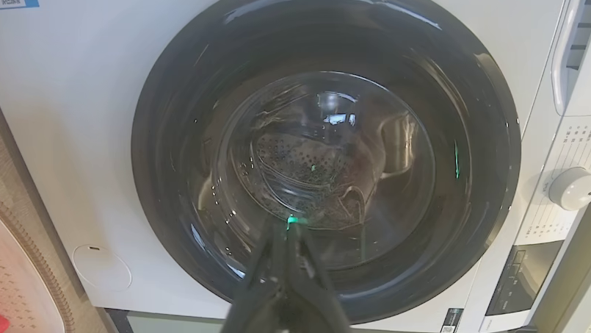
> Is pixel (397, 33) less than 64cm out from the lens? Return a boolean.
True
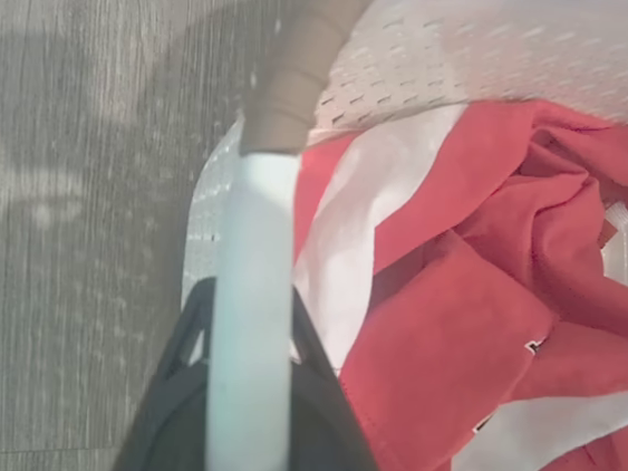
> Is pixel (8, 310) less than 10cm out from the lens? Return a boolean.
False
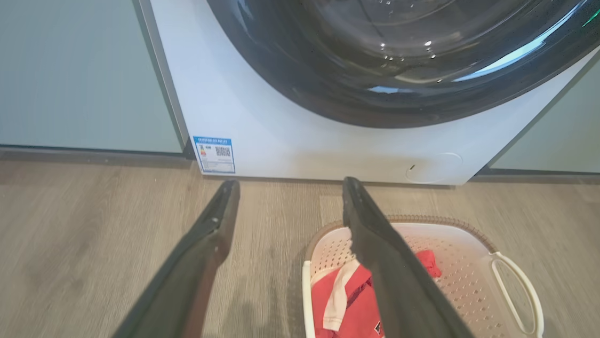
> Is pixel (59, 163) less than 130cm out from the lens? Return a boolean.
True
